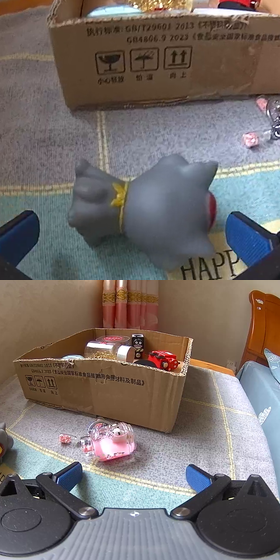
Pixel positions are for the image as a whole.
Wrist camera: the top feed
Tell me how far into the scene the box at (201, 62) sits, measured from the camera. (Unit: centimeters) It's about 21.3 cm away.
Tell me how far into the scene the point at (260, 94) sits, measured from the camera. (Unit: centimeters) It's about 24.5 cm away.
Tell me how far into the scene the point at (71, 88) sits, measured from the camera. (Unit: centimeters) It's about 21.8 cm away.
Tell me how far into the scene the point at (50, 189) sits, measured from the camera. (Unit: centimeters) It's about 18.9 cm away.
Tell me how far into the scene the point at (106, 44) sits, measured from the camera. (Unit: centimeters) It's about 19.3 cm away.
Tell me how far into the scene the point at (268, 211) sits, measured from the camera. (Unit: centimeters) It's about 17.8 cm away.
